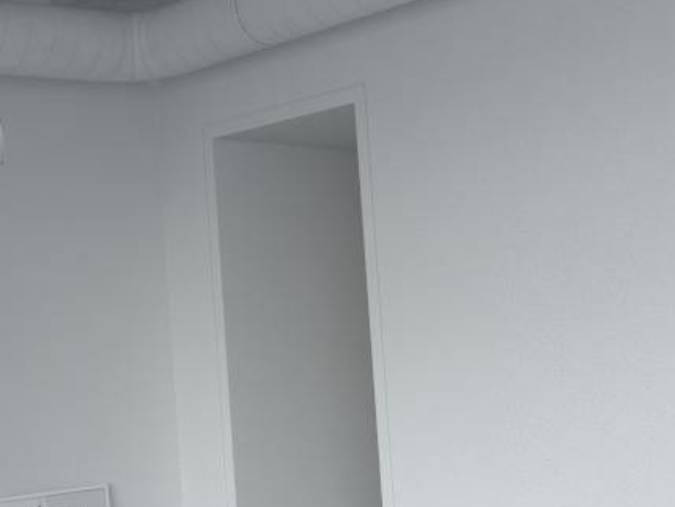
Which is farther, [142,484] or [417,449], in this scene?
[142,484]

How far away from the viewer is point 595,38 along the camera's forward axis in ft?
16.1

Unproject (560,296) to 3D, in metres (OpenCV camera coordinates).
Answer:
(0.77, 0.15, 5.02)

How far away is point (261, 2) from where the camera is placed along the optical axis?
550 cm

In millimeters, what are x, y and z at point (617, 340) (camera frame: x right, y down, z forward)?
(935, 296, 4851)

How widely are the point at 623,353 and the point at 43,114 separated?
289 cm

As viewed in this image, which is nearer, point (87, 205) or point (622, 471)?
point (622, 471)

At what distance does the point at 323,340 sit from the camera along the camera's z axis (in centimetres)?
681

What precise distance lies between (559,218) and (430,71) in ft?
2.72

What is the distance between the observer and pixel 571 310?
4.99 metres

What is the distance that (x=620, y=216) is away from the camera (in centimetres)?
484

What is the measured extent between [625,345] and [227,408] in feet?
7.14

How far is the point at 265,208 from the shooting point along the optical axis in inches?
261

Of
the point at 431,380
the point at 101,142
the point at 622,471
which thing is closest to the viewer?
the point at 622,471

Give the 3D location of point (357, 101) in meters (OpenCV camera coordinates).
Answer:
(0.08, -0.62, 5.75)

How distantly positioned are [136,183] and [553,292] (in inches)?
93.5

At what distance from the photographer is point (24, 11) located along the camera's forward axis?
5745 mm

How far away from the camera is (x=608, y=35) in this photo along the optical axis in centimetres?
487

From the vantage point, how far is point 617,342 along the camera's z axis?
4.85 meters

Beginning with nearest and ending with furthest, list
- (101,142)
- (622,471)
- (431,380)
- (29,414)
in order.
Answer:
(622,471), (431,380), (29,414), (101,142)

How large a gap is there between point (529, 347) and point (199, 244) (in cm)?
197

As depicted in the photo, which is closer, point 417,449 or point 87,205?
point 417,449

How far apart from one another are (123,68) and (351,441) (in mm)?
2157
